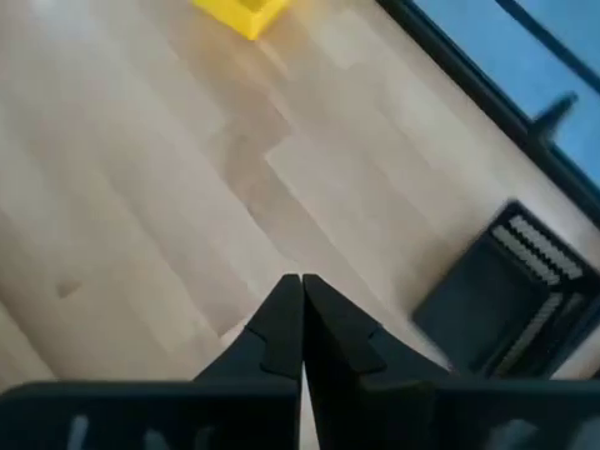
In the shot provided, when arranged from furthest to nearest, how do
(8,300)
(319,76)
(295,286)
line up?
(319,76)
(8,300)
(295,286)

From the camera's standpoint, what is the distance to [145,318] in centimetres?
35.8

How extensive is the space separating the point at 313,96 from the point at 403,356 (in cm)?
40.9

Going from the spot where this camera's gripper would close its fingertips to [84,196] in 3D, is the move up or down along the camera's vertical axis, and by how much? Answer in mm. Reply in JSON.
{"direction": "up", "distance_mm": 46}

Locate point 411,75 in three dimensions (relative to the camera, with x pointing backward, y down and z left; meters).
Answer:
(-0.465, -0.168, -0.124)

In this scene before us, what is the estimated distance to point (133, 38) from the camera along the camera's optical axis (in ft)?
1.42

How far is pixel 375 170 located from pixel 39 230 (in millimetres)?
336

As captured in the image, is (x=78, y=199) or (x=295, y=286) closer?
(x=295, y=286)

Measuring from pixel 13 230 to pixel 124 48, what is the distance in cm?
22.5

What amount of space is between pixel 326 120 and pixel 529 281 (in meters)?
0.26

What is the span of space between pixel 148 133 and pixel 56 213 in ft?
0.39

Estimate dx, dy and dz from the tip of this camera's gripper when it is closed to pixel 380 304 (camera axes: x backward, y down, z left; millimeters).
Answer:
(-280, 56, -73)

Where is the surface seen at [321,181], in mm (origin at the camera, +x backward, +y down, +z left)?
(-415, -44, -21)

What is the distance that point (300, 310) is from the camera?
3.19 inches

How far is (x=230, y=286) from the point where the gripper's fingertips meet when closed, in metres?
0.28

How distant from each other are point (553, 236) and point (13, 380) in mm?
482

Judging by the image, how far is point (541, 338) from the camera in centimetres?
39.0

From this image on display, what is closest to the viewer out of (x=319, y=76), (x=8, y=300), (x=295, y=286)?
(x=295, y=286)

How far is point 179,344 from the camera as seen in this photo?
35.6 centimetres

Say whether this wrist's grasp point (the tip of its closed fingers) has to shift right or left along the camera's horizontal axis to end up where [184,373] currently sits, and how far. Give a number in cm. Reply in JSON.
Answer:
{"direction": "left", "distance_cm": 10.4}

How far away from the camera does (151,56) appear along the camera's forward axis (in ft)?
1.41

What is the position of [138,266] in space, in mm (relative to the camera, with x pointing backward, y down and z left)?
(-369, 39, 151)

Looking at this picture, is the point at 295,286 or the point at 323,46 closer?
the point at 295,286

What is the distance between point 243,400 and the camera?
3.4 cm

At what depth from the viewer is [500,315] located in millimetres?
404

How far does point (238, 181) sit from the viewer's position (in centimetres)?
40.4
